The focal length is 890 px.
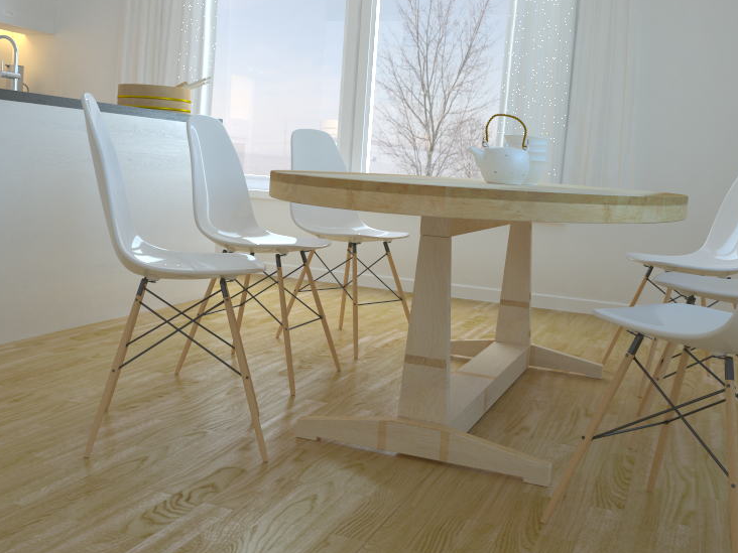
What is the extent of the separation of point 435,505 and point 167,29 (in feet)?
14.9

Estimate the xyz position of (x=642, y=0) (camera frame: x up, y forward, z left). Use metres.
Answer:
(1.51, 4.87, -1.50)

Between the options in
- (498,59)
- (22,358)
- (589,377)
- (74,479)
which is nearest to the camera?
(74,479)

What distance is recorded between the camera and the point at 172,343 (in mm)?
3533

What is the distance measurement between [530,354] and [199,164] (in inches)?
58.8

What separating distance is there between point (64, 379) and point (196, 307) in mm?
1517

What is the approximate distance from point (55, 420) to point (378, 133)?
11.4ft

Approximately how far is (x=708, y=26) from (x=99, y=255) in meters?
3.36

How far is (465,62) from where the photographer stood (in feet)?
17.5

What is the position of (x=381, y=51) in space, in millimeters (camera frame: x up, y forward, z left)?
(1402, 5487, -81)

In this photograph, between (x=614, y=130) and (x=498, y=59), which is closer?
(x=614, y=130)

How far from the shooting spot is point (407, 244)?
546 cm

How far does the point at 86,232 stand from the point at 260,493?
1.99 metres

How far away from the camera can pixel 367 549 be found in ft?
5.99

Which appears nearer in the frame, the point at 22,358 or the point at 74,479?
the point at 74,479

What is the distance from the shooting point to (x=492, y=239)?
17.3 feet

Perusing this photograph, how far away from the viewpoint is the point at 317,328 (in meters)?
4.08

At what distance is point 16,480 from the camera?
6.59ft

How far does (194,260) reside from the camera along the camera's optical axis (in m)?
2.51

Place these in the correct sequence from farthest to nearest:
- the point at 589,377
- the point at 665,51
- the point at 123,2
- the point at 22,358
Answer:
the point at 123,2, the point at 665,51, the point at 589,377, the point at 22,358

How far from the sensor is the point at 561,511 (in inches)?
83.5

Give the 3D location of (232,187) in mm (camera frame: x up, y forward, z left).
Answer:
(329, 3281, 508)
